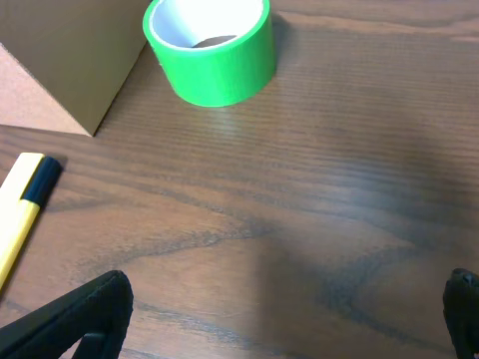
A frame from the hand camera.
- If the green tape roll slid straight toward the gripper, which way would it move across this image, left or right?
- right
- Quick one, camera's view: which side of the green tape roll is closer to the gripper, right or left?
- right
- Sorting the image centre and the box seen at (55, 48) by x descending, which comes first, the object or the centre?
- the centre
